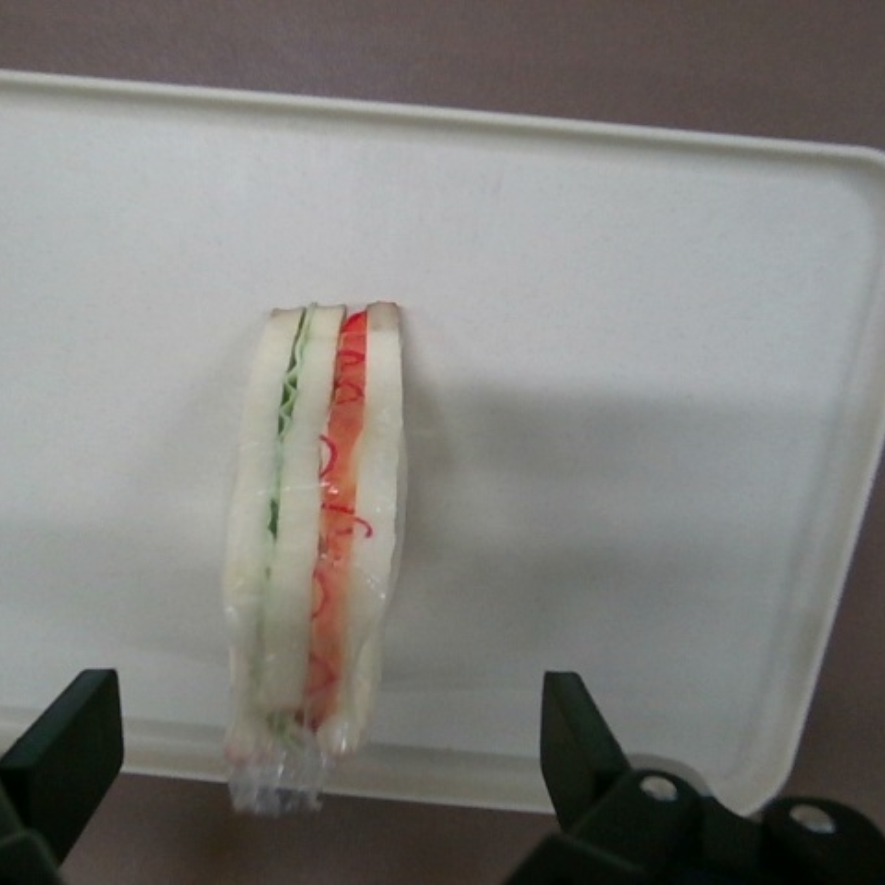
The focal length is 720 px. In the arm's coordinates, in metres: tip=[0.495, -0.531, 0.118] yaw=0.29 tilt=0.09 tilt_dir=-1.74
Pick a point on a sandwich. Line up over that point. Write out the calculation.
Sandwich: pixel (308, 554)
Going straight down, the gripper lands at: (347, 626)
Error right in the image ≈ -0.010 m
Error up in the image ≈ 0.018 m
Image right, in the arm's axes = (cos(yaw), sin(yaw)) = (cos(0.29), sin(0.29)) = (0.958, 0.286)
Image up, in the arm's axes = (-sin(yaw), cos(yaw)) = (-0.286, 0.958)
Move = error right × image right + error up × image up = -0.010 × (0.958, 0.286) + 0.018 × (-0.286, 0.958) = (-0.015, 0.014) m
Target = tip + move = (0.495, -0.531) + (-0.015, 0.014) = (0.480, -0.517) m
Distance to move = √((-0.015)² + 0.014²) = 0.021 m
Already lined up (within 0.02 m)? 0.021 ≥ 0.02, so no
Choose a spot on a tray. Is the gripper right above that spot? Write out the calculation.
Tray: pixel (681, 369)
Going straight down, the gripper lands at: (347, 626)
Error right in the image ≈ 0.115 m
Error up in the image ≈ 0.056 m
Image right, in the arm's axes = (cos(yaw), sin(yaw)) = (cos(0.29), sin(0.29)) = (0.958, 0.286)
Image up, in the arm's axes = (-sin(yaw), cos(yaw)) = (-0.286, 0.958)
Move = error right × image right + error up × image up = 0.115 × (0.958, 0.286) + 0.056 × (-0.286, 0.958) = (0.094, 0.087) m
Target = tip + move = (0.495, -0.531) + (0.094, 0.087) = (0.589, -0.444) m
Distance to move = √(0.094² + 0.087²) = 0.128 m
Lined up (within 0.02 m)? 0.128 ≥ 0.02, so no
